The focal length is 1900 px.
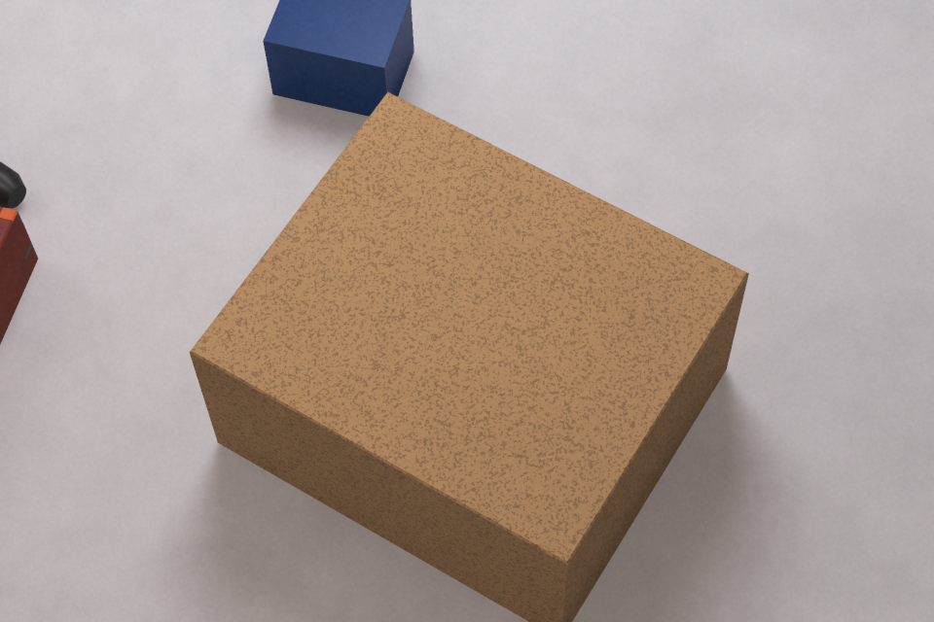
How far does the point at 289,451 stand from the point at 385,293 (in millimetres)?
80

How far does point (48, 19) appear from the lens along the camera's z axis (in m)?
0.945

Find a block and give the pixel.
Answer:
[340, 51]

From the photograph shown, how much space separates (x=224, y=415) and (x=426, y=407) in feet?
0.334

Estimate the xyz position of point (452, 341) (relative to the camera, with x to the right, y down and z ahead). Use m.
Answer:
(-0.006, 0.012, 0.756)

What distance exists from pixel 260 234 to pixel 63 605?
0.640 feet

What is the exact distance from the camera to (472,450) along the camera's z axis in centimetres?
73.3

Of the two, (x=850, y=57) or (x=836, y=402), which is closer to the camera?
(x=836, y=402)

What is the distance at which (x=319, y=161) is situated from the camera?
903mm

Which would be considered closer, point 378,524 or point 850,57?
point 378,524

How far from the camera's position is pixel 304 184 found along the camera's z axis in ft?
2.942

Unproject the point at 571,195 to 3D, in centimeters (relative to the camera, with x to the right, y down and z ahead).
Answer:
(4.3, -4.8, 78.8)

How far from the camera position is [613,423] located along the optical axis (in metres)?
0.738

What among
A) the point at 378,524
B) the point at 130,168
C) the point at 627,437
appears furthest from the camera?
the point at 130,168

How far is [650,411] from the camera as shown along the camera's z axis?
2.428 ft

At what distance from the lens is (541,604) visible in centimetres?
76.5

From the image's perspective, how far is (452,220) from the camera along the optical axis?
78.3cm
